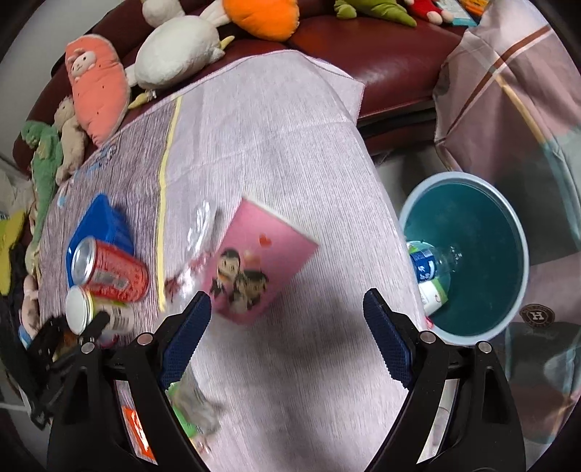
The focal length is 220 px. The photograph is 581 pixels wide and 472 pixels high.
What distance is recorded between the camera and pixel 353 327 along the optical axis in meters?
0.17

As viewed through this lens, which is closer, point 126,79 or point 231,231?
point 231,231

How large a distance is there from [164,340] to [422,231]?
488 mm

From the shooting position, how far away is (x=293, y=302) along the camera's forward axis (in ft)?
0.62

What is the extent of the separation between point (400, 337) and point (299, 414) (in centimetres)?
15.2

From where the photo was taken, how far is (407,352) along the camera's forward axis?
0.06 metres

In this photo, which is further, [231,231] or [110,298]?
[110,298]

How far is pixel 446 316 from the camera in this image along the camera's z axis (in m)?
0.34

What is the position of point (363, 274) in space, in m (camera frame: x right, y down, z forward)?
(0.066, 0.035, 0.183)

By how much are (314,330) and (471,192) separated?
30.6 cm

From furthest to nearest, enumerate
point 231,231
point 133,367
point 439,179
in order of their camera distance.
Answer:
point 439,179 → point 231,231 → point 133,367

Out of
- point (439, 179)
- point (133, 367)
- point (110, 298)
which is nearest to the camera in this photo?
point (133, 367)

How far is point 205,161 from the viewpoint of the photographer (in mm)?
267

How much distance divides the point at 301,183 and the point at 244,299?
12.8cm

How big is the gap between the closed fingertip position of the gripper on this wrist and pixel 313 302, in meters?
0.06

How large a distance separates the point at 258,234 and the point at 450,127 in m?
0.40

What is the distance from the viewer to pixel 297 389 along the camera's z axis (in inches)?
6.38

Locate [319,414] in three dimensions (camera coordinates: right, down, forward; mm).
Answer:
(29, 161, 150)

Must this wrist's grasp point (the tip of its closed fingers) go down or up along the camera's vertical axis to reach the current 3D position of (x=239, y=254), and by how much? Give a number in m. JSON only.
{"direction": "up", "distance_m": 0.022}

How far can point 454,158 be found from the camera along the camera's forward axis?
31.1 cm

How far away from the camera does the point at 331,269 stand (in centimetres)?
19.1

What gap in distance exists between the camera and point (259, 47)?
50.2 centimetres

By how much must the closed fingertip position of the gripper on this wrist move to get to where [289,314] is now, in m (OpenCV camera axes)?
(0.001, 0.034, 0.058)

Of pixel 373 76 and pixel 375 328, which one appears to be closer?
pixel 375 328

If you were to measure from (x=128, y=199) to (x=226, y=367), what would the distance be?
0.29 meters

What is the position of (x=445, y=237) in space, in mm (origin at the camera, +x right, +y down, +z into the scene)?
(339, 8, 392)

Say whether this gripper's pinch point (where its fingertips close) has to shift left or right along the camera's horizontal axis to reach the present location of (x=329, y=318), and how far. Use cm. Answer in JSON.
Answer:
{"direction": "right", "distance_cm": 3.5}
